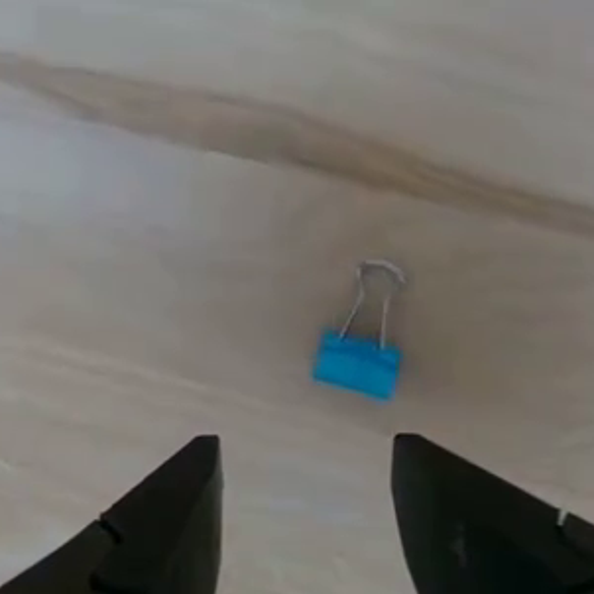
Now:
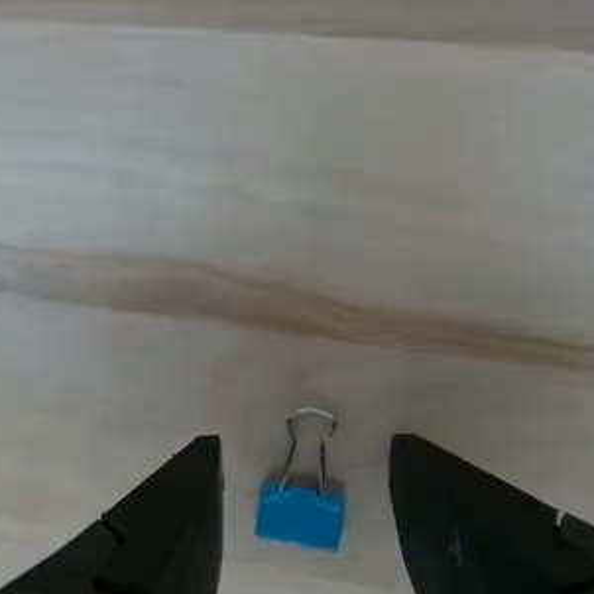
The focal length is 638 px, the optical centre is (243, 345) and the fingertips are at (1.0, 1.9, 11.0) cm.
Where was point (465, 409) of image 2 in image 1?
[527, 278]
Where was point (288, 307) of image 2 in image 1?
[372, 162]
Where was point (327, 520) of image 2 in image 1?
[383, 371]
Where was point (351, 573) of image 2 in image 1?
[397, 425]
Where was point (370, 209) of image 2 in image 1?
[465, 69]
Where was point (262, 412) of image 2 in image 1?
[333, 262]
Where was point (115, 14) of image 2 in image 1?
out of view
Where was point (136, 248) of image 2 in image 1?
[230, 88]
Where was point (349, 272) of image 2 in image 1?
[436, 131]
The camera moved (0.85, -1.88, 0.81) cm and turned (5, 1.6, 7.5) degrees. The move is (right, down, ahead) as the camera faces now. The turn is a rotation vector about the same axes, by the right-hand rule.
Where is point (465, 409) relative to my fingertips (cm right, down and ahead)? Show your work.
Match in image 1: (527, 278)
Lens distortion: small
Without the rotation = (527, 278) rotated by (-5, -1.6, -7.5) degrees = (497, 300)
Disparity in y = 300 - 409 = -109 px
Pixels from centre = 300 - 345 = -45 px
Depth = (focal length × move down - pixels from centre × move ahead) / disparity = (638 × (-1.88) - (-45) × 0.81) / (-109) = (-1199.44 - (-36.45)) / (-109) = -1162.99 / (-109) = 10.7 cm
Right of the camera = (x - centre x) × depth / focal length = (465 - 243) × 10.7 / 638 = 3.7 cm
Down from the camera = (y - centre y) × depth / focal length = (409 - 345) × 10.7 / 638 = 1.1 cm
From the fingertips = (right, down, depth) - fingertips = (3.7, 1.1, 10.7) - (1.0, 1.9, 11.0) = (2.7, -0.8, -0.3) cm
Between the fingers? maybe
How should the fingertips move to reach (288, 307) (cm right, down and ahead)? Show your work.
Match in image 1: (372, 162)
Lens distortion: small
Without the rotation = (372, 162) rotated by (-5, -1.6, -7.5) degrees = (330, 208)
Disparity in y = 208 - 307 = -99 px
Pixels from centre = 208 - 345 = -137 px
Depth = (focal length × move down - pixels from centre × move ahead) / disparity = (638 × (-1.88) - (-137) × 0.81) / (-99) = (-1199.44 - (-110.97)) / (-99) = -1088.47 / (-99) = 11.0 cm
Right of the camera = (x - centre x) × depth / focal length = (288 - 243) × 11.0 / 638 = 0.8 cm
Down from the camera = (y - centre y) × depth / focal length = (307 - 345) × 11.0 / 638 = -0.7 cm
From the fingertips = (right, down, depth) - fingertips = (0.8, -0.7, 11.0) - (1.0, 1.9, 11.0) = (-0.2, -2.6, 0.0) cm
Between the fingers? no
